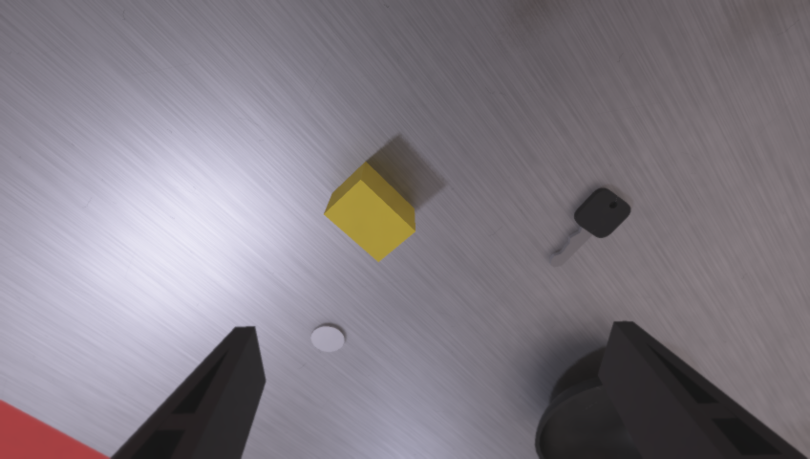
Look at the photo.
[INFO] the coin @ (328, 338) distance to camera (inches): 10.0
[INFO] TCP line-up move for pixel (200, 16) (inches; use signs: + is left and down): [3.6, -2.9]
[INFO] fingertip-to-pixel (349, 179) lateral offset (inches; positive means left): 1.2
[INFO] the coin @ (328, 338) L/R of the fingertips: left
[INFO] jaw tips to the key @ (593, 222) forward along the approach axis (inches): 4.6
